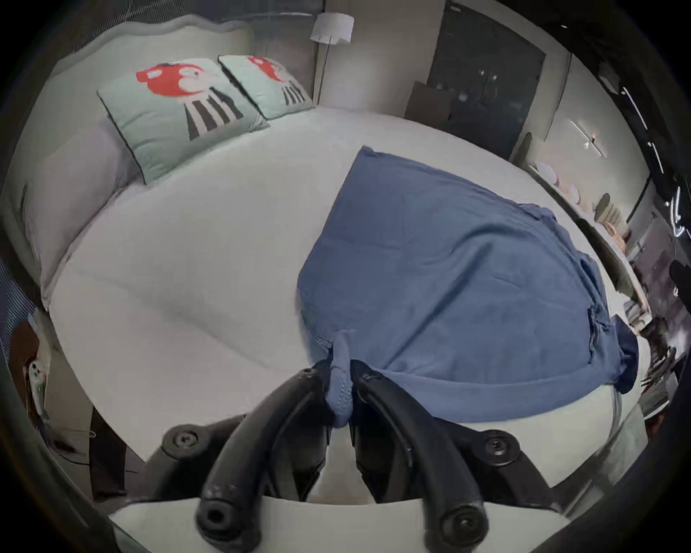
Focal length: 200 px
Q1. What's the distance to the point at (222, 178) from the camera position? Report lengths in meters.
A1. The point at (222, 178) sits about 0.27 meters away.

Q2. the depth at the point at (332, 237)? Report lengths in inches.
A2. Approximately 8 inches.

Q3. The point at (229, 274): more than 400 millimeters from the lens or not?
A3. no

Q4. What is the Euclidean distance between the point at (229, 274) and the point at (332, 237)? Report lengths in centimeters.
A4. Looks like 11 centimeters.

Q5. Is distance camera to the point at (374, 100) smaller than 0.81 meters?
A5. no

